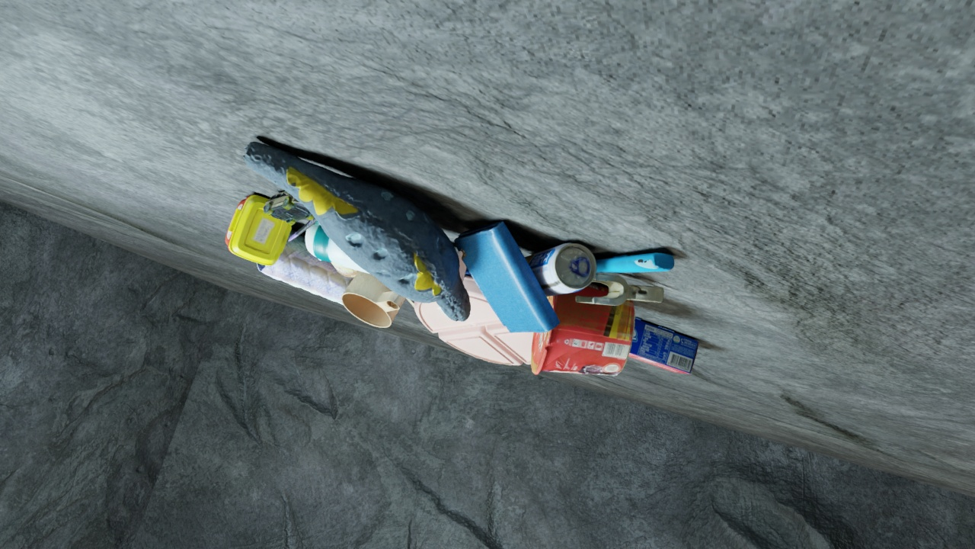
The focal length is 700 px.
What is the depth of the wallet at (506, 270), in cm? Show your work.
Edge pixels: (476, 230), (537, 332)
True span ≈ 13.6 cm
Apparent span = √((537 − 476)² + (332 − 230)²) = 119 px
Distance = focal length × true span / apparent span = 700 × 13.6 / 119 = 80.0 cm
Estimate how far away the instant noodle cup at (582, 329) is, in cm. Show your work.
Edge pixels: (534, 334), (633, 334)
True span ≈ 12.8 cm
Apparent span = 633 − 534 = 99 px
Distance = focal length × true span / apparent span = 700 × 12.8 / 99 = 90.5 cm
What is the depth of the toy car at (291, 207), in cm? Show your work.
Edge pixels: (268, 199), (312, 220)
True span ≈ 6.3 cm
Apparent span = √((312 − 268)² + (220 − 199)²) = 49 px
Distance = focal length × true span / apparent span = 700 × 6.3 / 49 = 90.0 cm
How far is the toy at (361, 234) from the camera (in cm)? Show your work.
Edge pixels: (252, 142), (470, 312)
True span ≈ 31.0 cm
Apparent span = √((470 − 252)² + (312 − 142)²) = 276 px
Distance = focal length × true span / apparent span = 700 × 31.0 / 276 = 78.6 cm
